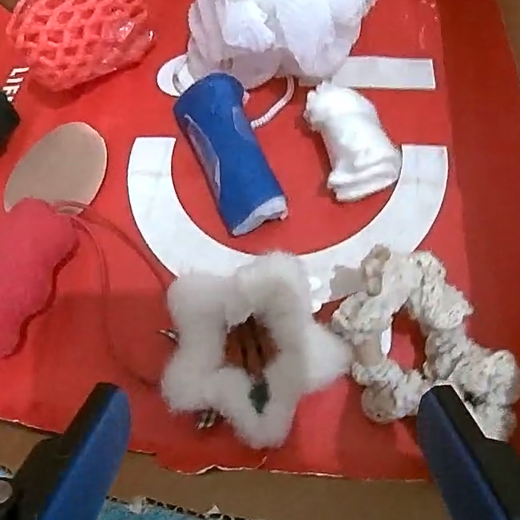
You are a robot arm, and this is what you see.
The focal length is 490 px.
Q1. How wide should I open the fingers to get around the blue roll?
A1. 0.025 meters.

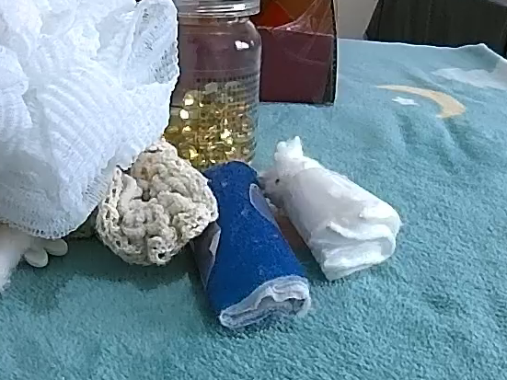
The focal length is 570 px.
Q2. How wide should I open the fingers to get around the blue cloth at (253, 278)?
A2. 0.024 meters.

